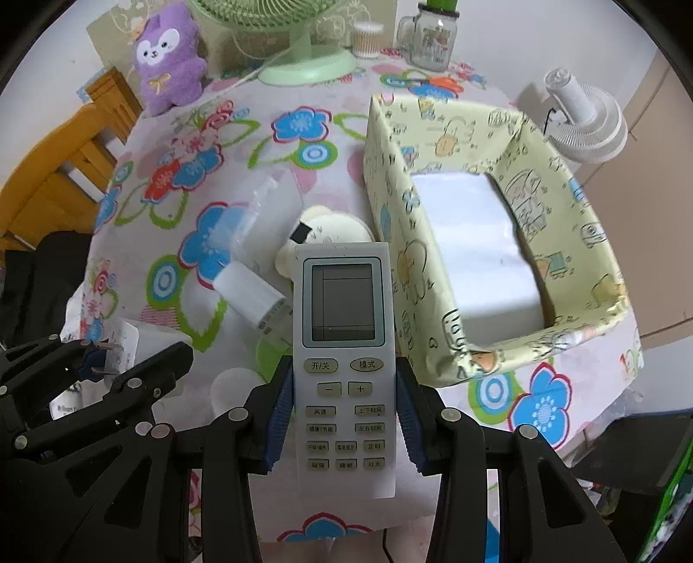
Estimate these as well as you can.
Which of the spot at (170, 464) or the spot at (188, 409) is the shorter distance from the camera? Format: JSON -> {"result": "spot at (170, 464)"}
Looking at this photo, what's the depth of the spot at (280, 108), in cm? Format: JSON -> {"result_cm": 29.3}
Camera-to-spot at (183, 496) range, in cm? Format: JSON -> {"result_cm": 5.1}
how far away is the spot at (278, 249) from the camera in this shot
Report lengths in cm. Format: JSON -> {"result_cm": 21.8}
